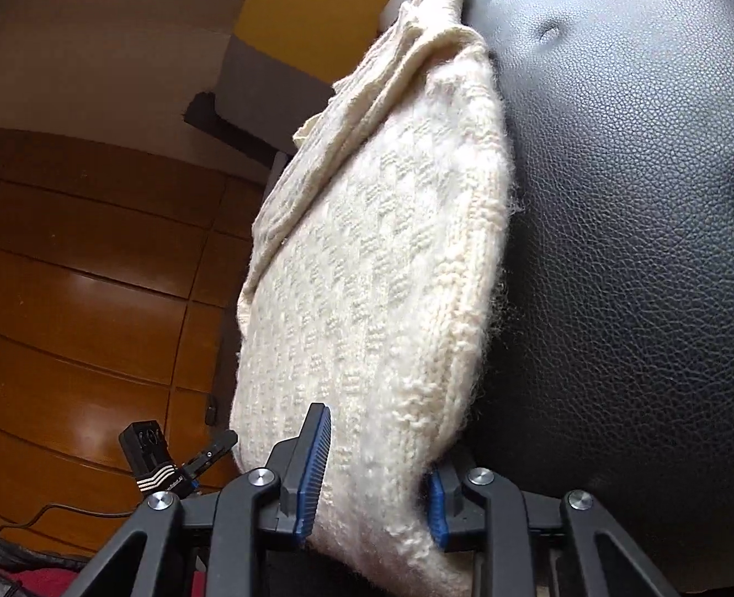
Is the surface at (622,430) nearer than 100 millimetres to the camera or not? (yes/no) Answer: Yes.
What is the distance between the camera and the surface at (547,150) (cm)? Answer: 10.1 centimetres.
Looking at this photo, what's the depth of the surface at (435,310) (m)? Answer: 0.094 metres.
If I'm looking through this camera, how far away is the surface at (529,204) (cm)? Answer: 10.5 centimetres.
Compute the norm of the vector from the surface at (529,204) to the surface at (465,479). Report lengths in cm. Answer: 9.0 centimetres.
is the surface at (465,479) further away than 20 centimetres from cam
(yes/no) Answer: No.
